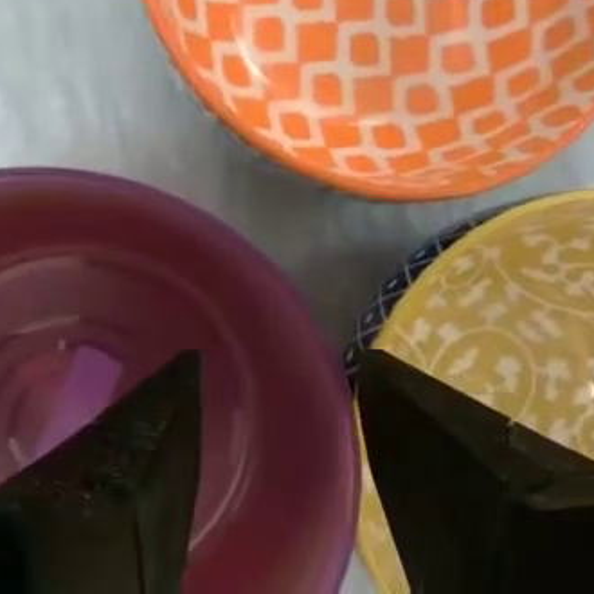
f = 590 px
If the camera pans steadily, which direction, left or right, makes the orange bowl at x=404, y=53 drop out of view soonest?
A) right
B) left
Answer: B) left
When adding a border on one side to centre the orange bowl at x=404, y=53, which side is left without a border, left or right?
A) left
B) right
Answer: A) left
To push the yellow bowl at x=584, y=360 aside, should the gripper travel along the left or right part of the frame?
A) left
B) right
Answer: B) right
In standard image coordinates, is the x value of the yellow bowl at x=584, y=360 greater than half the image width?
A) no
B) yes
Answer: B) yes
